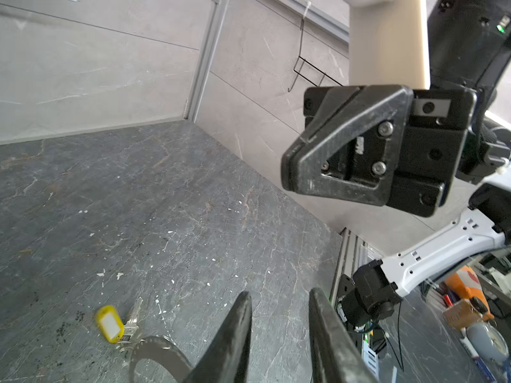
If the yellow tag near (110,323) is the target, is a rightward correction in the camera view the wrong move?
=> yes
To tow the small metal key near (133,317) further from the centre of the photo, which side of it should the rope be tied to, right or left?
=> left
